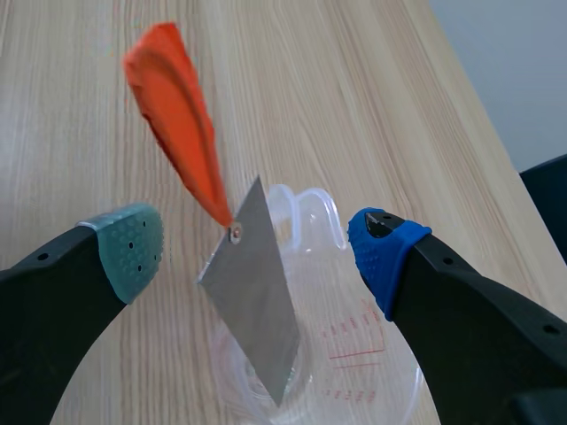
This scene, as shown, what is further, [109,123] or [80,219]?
[109,123]

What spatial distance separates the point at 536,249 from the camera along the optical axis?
39.9cm

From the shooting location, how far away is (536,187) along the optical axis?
529 millimetres

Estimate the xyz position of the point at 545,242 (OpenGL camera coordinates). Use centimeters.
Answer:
(31.0, -3.8, -41.3)

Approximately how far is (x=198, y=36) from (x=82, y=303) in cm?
29.6

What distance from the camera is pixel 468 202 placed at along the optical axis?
38.5 centimetres

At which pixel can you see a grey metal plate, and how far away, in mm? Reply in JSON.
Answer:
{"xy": [258, 310], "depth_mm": 145}

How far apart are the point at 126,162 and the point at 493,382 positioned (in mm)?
242

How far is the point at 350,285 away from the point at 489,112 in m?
0.864

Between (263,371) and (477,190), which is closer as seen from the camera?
(263,371)

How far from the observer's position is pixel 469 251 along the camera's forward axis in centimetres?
34.9

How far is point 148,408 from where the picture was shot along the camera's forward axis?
185mm

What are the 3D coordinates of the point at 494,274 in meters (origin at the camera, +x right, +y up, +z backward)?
(0.209, -0.065, -0.349)

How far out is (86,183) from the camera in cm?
22.4

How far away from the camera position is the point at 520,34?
801mm

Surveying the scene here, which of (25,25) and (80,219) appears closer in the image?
(80,219)

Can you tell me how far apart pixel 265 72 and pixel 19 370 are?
0.318m

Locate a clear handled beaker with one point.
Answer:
[354, 373]

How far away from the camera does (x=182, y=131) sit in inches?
3.26
